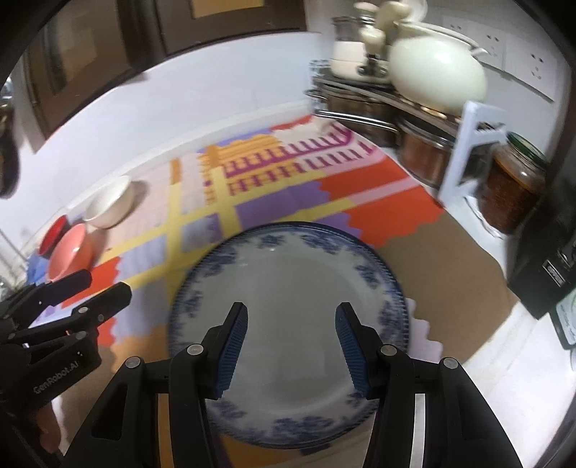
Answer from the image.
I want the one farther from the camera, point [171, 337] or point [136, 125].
point [136, 125]

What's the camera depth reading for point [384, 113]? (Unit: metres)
roughly 0.325 m

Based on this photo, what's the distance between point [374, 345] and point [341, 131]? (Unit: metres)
roughly 0.423 m

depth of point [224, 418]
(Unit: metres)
roughly 0.127 m

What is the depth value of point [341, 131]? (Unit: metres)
roughly 0.396 m

